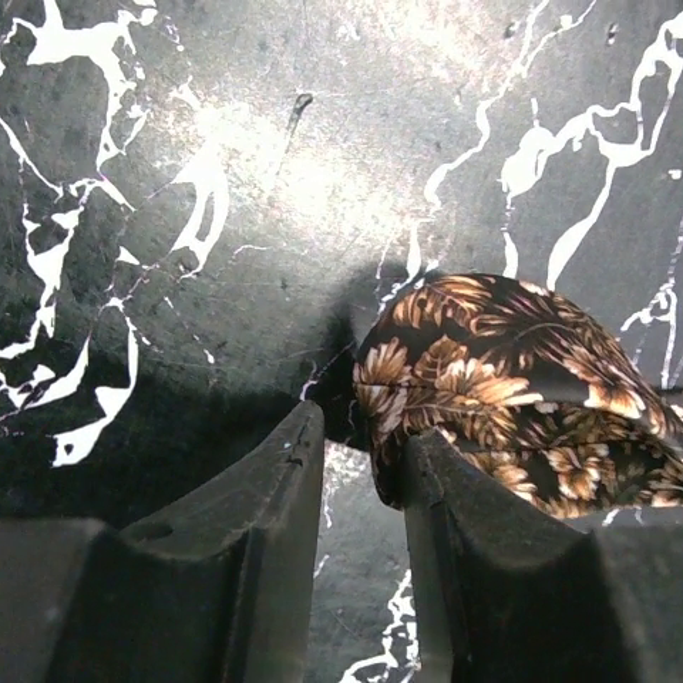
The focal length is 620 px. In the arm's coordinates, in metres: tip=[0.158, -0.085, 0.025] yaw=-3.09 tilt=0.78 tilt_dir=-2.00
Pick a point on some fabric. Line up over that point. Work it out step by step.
Fabric: pixel (491, 366)
Where the gripper would land: (358, 420)
Gap right in the image ≈ 0.017 m
Gap up in the image ≈ 0.018 m
Image right, in the arm's axes = (cos(yaw), sin(yaw)) = (cos(-3.09), sin(-3.09)) = (-0.999, -0.052)
Image up, in the arm's axes = (-sin(yaw), cos(yaw)) = (0.052, -0.999)
Move = gap right · image right + gap up · image up = 0.017 · (-0.999, -0.052) + 0.018 · (0.052, -0.999) = (-0.016, -0.019) m
New position = tip + move = (0.158, -0.085) + (-0.016, -0.019) = (0.142, -0.104) m
Distance to move = √((-0.016)² + (-0.019)²) = 0.025 m
Already lined up (within 0.02 m)? 0.025 ≥ 0.02, so no
